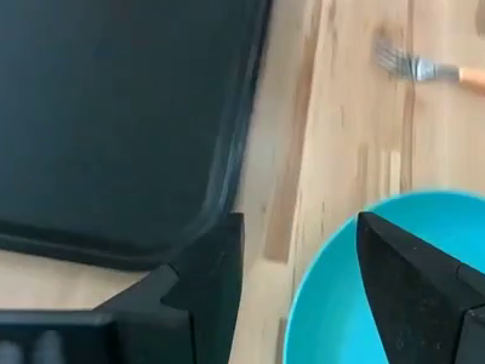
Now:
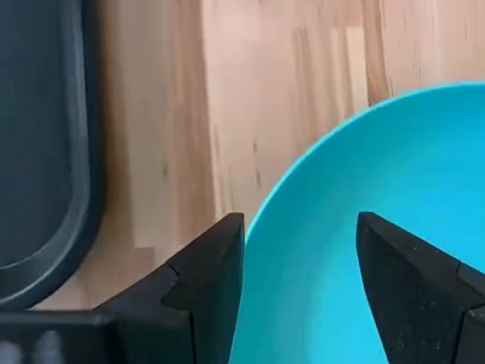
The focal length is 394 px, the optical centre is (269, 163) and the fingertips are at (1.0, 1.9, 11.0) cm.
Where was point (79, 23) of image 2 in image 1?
[242, 109]
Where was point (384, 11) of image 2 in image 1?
[415, 147]
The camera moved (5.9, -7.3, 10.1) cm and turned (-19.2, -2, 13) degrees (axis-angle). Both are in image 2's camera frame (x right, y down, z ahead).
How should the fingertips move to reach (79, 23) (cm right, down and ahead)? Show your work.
In image 1: (242, 109)
Lens distortion: small
Without the rotation = (242, 109) rotated by (19.2, 2, -13) degrees = (225, -29)
Parallax in x = 225 − 79 = 146 px
Pixels from centre = 225 − 269 = -44 px
Depth = (focal length × move right − pixels from centre × move ahead) / parallax = (394 × 5.9 − (-44) × 10.1) / 146 = (2324.6 − (-444.4)) / 146 = 2769 / 146 = 19.0 cm
Right of the camera = (x − centre x) × depth / focal length = (79 − 269) × 19.0 / 394 = -9.2 cm
Down from the camera = (y − centre y) × depth / focal length = (23 − 163) × 19.0 / 394 = -6.8 cm
Offset = (right, down, depth) − fingertips = (-9.2, -6.8, 19.0) − (1.0, 1.9, 11.0) = (-10.2, -8.7, 8.0) cm
Would the fingertips close on that exact spot? no
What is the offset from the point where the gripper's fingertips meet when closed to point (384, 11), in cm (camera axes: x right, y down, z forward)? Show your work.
In image 1: (415, 147)
Lens distortion: small
Without the rotation = (415, 147) rotated by (19.2, 2, -13) degrees = (421, -32)
Parallax in y = -32 − 11 = -43 px
Pixels from centre = -32 − 163 = -195 px
Depth = (focal length × move down − pixels from centre × move ahead) / parallax = (394 × (-7.3) − (-195) × 10.1) / (-43) = (-2876.2 − (-1969.5)) / (-43) = -906.7 / (-43) = 21.1 cm
Right of the camera = (x − centre x) × depth / focal length = (384 − 269) × 21.1 / 394 = 6.2 cm
Down from the camera = (y − centre y) × depth / focal length = (11 − 163) × 21.1 / 394 = -8.1 cm
Offset = (right, down, depth) − fingertips = (6.2, -8.1, 21.1) − (1.0, 1.9, 11.0) = (5.2, -10.0, 10.1) cm
Would the fingertips close on that exact spot? no
